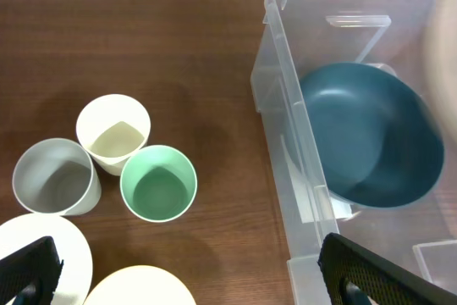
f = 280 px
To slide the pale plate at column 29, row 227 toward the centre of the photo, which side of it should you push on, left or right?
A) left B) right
A

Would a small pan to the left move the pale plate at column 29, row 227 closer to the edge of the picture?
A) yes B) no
B

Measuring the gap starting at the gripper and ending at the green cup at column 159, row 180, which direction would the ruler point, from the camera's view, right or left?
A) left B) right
A

